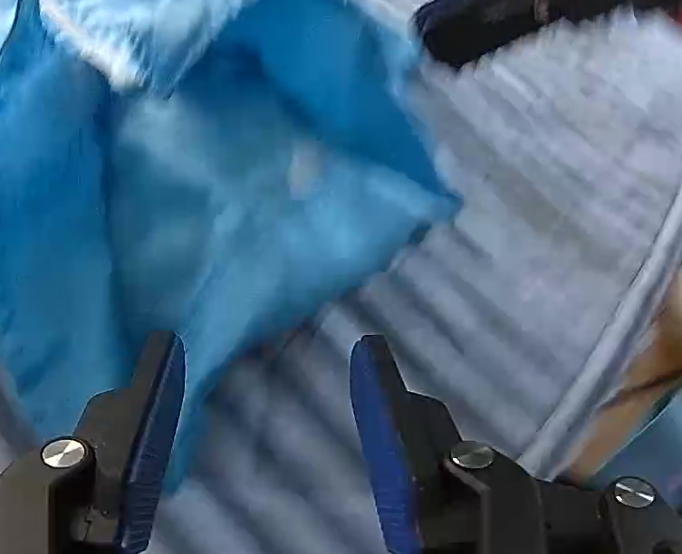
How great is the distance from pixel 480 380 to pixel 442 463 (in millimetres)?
143

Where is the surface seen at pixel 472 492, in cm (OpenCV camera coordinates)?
(2.0, 3.2, 7.6)

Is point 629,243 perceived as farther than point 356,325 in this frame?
Yes

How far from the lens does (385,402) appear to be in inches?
3.82

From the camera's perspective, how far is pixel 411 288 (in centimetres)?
23.0

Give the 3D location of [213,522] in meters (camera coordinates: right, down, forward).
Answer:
(-0.039, 0.082, 0.167)

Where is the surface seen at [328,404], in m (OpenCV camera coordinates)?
(-0.004, 0.045, 0.196)

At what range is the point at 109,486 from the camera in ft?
0.242

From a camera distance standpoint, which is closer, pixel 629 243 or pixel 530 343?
pixel 530 343

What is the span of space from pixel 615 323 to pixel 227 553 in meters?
0.203

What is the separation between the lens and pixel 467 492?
7.6 centimetres

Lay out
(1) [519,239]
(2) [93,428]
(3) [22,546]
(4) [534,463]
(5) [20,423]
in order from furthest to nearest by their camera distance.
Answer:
(1) [519,239], (4) [534,463], (5) [20,423], (2) [93,428], (3) [22,546]

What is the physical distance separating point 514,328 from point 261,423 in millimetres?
117

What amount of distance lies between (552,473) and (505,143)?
176 millimetres

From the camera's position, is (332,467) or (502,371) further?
(502,371)

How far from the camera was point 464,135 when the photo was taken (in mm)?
287

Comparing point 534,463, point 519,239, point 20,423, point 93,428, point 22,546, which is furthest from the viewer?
point 519,239

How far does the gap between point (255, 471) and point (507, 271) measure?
0.143 meters

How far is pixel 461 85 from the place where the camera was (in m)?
0.308

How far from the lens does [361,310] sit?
219 millimetres

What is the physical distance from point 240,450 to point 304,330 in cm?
5.1

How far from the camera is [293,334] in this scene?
0.672 ft

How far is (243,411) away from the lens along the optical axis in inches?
7.35
